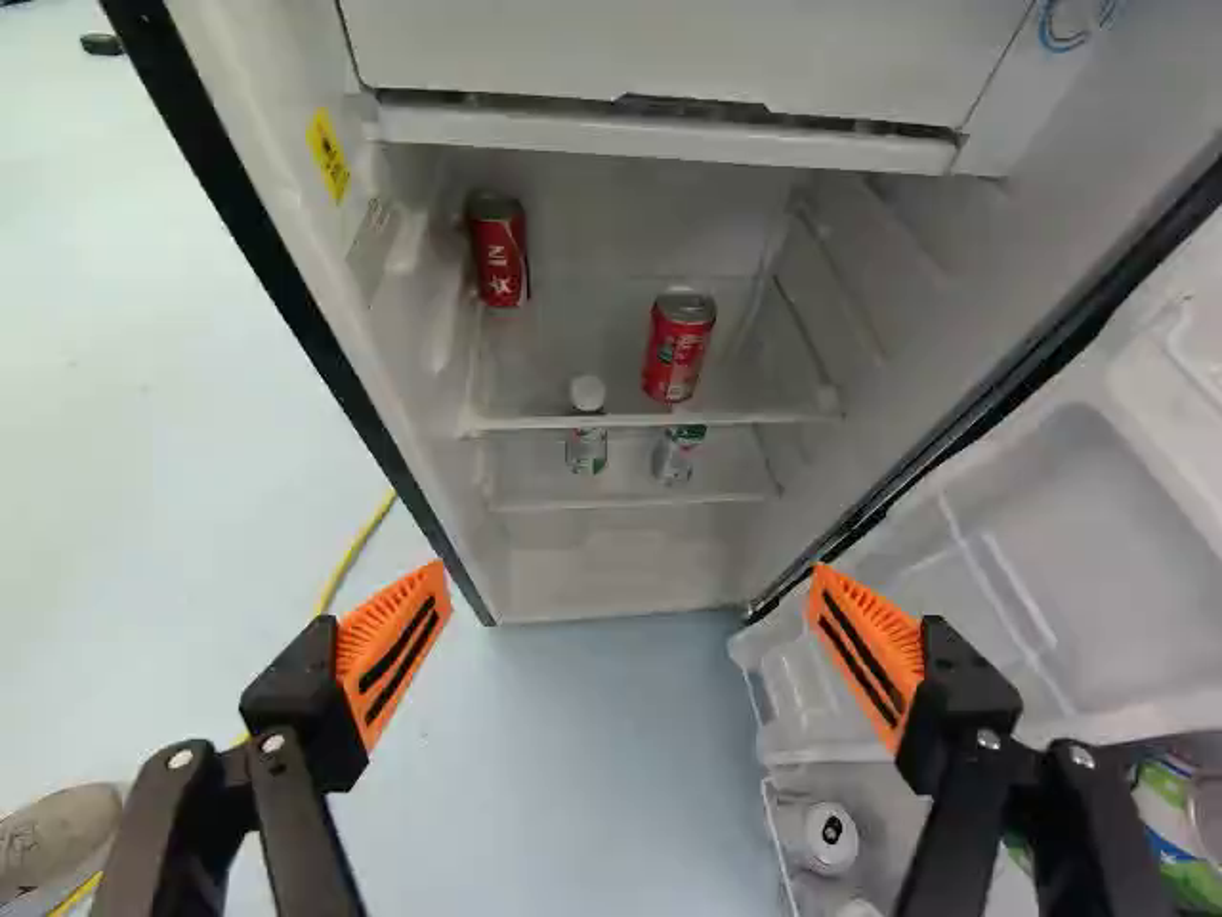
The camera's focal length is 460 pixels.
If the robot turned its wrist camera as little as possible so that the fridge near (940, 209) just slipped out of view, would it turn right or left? left
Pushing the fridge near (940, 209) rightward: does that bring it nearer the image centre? no
